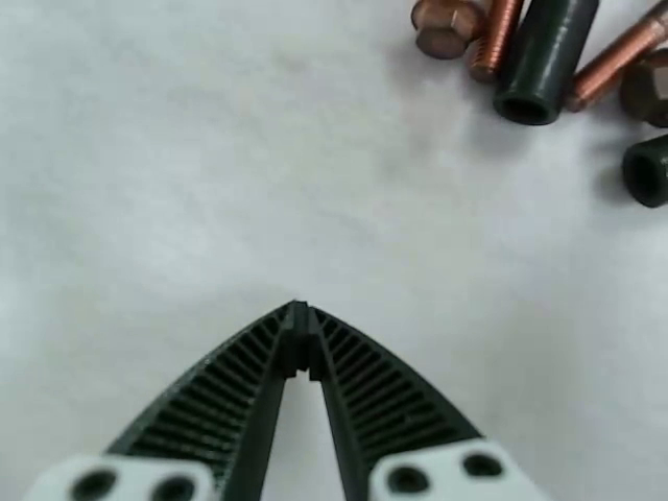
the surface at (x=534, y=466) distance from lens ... 5.3 inches
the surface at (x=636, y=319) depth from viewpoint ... 5.4 inches
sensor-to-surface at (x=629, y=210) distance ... 5.6 inches
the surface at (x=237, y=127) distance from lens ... 5.9 inches
